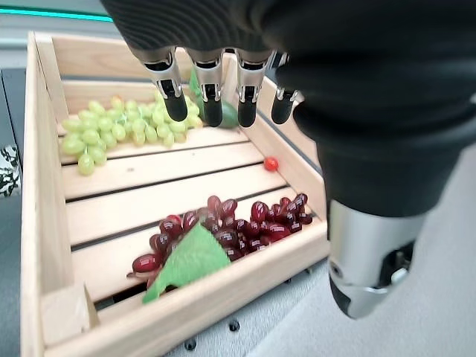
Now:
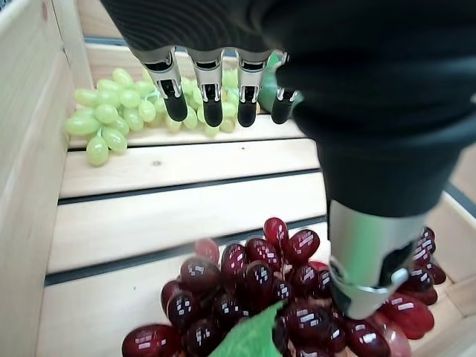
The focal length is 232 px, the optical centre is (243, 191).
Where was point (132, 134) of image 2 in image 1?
[108, 150]
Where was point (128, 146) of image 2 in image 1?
[107, 158]
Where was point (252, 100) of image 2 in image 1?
on the gripper
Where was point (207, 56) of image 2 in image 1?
on the gripper
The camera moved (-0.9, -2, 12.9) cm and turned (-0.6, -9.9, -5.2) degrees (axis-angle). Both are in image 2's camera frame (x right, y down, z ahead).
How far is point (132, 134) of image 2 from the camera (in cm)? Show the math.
Match in image 1: (108, 150)
Lens distortion: small
With the camera's turn undone = (108, 150) rotated by (0.6, 9.9, 5.2) degrees = (161, 141)
Disparity in x = 161 - 132 = 29 px
Pixels from centre = 161 - 243 = -82 px
Depth = (focal length * move right - pixels from centre * move ahead) / disparity = (232 * (-0.9) - (-82) * 12.9) / 29 = (-208.8 - (-1057.8)) / 29 = 849 / 29 = 29.3 cm
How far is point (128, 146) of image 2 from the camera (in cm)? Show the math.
Match in image 1: (107, 158)
Lens distortion: small
With the camera's turn undone = (107, 158) rotated by (0.6, 9.9, 5.2) degrees = (159, 149)
Disparity in x = 159 - 128 = 31 px
Pixels from centre = 159 - 243 = -84 px
Depth = (focal length * move right - pixels from centre * move ahead) / disparity = (232 * (-0.9) - (-84) * 12.9) / 31 = (-208.8 - (-1083.6)) / 31 = 874.8 / 31 = 28.2 cm
